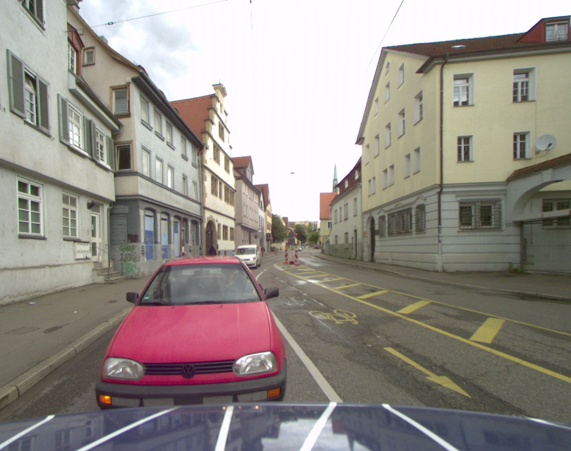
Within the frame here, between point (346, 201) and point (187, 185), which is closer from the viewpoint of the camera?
point (187, 185)

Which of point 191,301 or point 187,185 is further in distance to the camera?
point 187,185

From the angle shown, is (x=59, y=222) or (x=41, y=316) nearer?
(x=41, y=316)

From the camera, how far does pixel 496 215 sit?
17782 mm

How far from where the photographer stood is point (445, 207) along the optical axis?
57.2 feet

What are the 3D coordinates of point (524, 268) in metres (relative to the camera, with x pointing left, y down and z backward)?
(-11.51, 2.22, -17.14)

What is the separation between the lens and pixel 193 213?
69.2ft

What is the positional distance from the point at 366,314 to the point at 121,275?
440 inches

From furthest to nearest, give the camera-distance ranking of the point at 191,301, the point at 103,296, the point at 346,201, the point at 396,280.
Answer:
the point at 346,201, the point at 396,280, the point at 103,296, the point at 191,301

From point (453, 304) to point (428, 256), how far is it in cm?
946

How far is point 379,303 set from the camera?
8.92 m

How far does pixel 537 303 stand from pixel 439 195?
8222 mm

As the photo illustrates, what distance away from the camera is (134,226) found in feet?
43.2

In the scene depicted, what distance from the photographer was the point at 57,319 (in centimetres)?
579

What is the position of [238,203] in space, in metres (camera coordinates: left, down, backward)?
(6.17, -2.76, -37.48)

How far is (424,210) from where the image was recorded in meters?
19.3

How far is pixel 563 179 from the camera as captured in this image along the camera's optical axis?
48.6 ft

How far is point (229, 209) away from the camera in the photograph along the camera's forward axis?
31559mm

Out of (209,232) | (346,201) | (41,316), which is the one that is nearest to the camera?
(41,316)

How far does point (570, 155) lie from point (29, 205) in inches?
912

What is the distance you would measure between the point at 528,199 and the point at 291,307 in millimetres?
14437

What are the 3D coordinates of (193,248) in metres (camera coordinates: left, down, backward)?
(7.09, 1.76, -21.95)

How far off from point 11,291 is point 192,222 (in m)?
15.4
